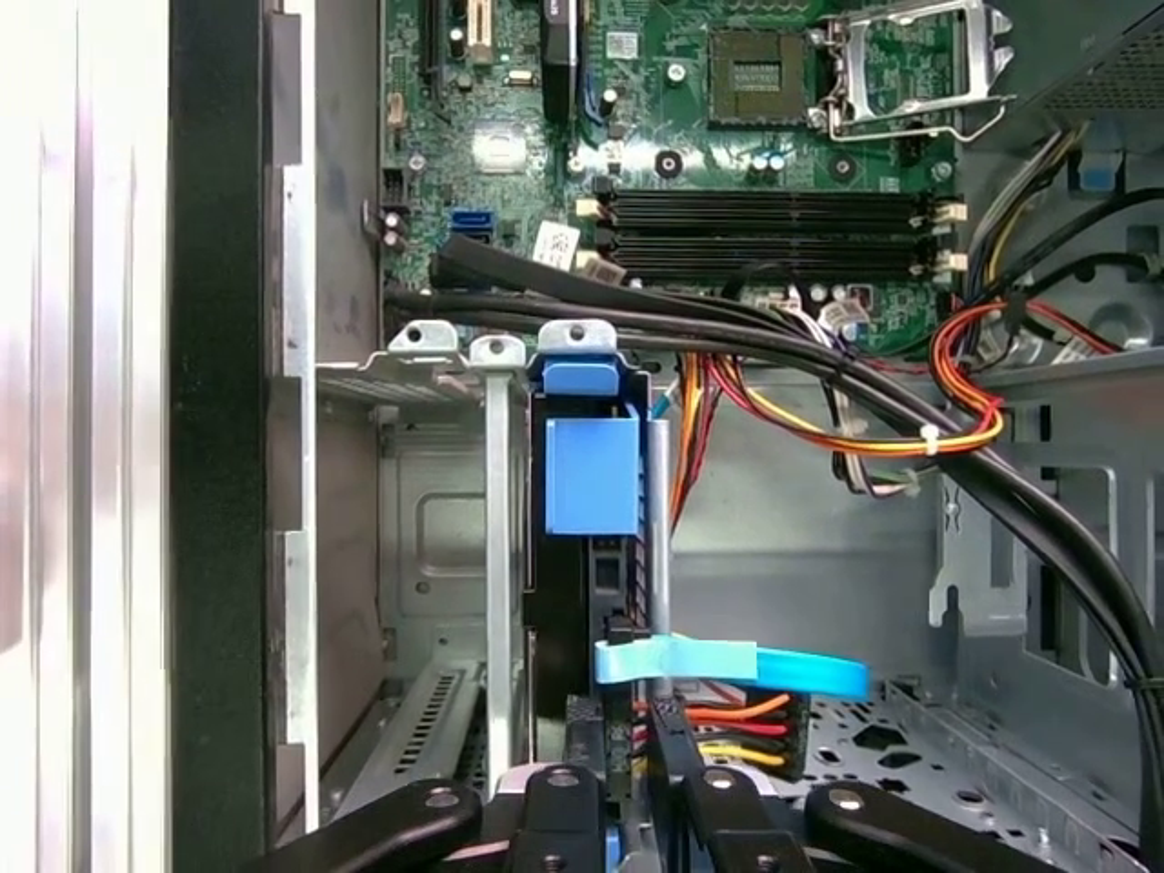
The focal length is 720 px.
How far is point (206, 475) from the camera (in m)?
0.14
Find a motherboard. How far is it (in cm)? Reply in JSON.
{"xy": [648, 126], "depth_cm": 30.3}
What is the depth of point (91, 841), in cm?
31.2
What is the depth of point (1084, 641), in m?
0.28
